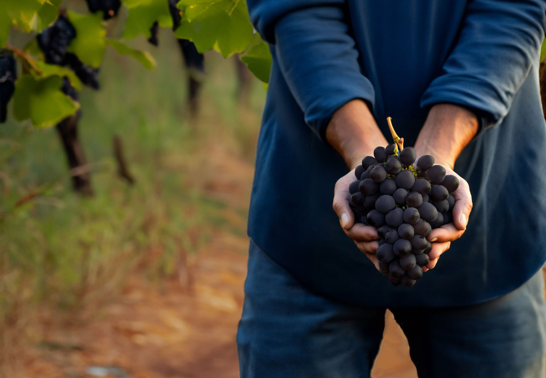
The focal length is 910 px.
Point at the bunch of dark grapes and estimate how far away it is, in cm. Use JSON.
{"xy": [402, 207], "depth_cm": 106.3}
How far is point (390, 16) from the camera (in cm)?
118.9
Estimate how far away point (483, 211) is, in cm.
120.9
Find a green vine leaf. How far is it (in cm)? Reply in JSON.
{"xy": [41, 101], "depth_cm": 168.3}
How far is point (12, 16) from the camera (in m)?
1.45
